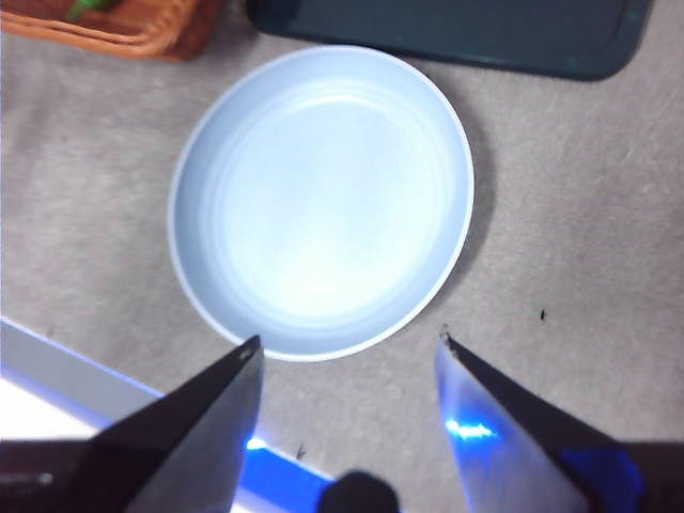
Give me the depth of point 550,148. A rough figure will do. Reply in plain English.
28 cm.
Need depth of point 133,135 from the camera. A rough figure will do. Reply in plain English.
Depth: 38 cm.
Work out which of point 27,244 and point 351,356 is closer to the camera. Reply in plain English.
That would be point 351,356.
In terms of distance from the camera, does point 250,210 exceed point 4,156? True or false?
False
